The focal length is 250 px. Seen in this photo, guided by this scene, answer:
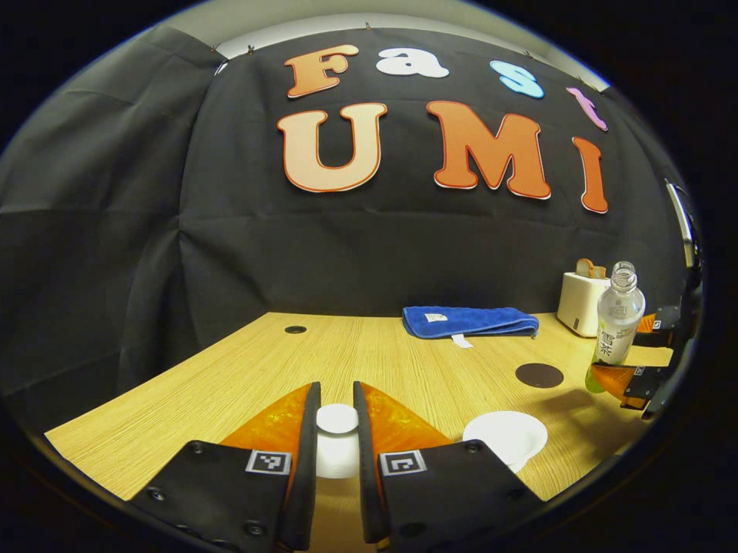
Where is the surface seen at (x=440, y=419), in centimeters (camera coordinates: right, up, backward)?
(9.9, -20.4, -25.4)

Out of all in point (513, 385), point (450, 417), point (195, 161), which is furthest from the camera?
point (195, 161)

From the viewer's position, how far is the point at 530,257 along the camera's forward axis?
582 millimetres

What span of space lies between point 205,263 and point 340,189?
44.6 cm

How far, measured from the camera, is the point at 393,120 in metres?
0.517

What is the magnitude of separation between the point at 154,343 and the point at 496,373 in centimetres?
79.9

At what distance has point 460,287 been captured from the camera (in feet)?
2.092

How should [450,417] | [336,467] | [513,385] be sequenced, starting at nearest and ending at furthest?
[336,467], [450,417], [513,385]

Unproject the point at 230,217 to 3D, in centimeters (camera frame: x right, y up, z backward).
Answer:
(-37.6, 18.8, -58.0)

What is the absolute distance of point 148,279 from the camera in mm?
439

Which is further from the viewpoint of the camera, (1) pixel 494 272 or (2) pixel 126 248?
(1) pixel 494 272

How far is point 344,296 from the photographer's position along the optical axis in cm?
66.7

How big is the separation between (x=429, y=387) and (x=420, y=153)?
57.9cm

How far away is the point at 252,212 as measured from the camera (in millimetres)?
585

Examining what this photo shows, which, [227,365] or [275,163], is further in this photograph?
[275,163]

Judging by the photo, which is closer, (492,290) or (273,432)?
(273,432)

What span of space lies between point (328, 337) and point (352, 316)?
15.8 centimetres

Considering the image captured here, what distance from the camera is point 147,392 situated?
210 millimetres

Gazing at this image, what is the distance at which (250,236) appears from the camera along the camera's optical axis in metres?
0.601

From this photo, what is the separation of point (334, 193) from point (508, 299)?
22.96 inches

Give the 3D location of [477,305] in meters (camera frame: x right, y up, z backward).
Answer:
(0.312, -0.090, -0.648)

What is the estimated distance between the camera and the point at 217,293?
619mm

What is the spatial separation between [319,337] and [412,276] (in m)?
0.297
